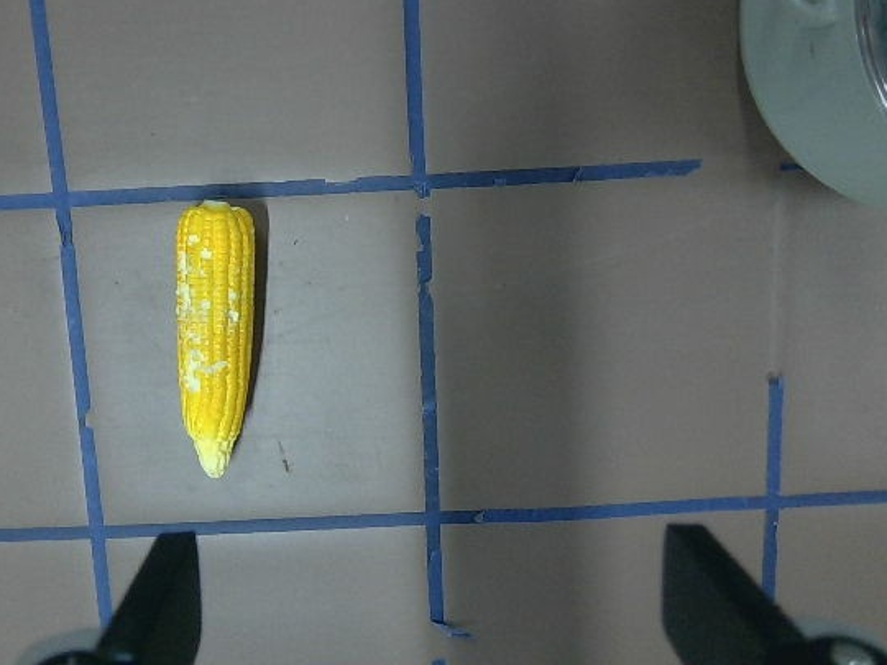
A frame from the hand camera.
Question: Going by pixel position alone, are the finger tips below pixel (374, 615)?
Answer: no

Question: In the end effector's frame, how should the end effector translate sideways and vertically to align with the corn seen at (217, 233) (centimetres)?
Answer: 10.5 left and 4.7 up

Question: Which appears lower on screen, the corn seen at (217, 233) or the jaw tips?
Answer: the jaw tips

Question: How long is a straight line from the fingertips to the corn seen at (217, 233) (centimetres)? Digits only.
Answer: 33.0

